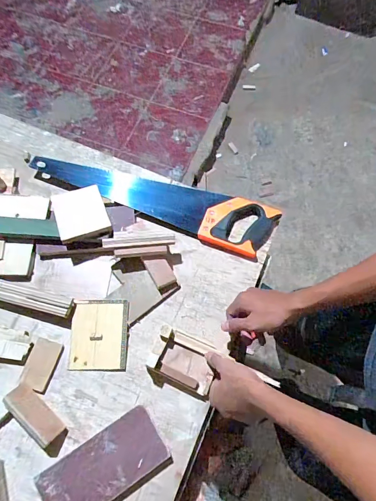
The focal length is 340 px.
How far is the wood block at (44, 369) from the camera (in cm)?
59.1
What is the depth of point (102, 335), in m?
0.600
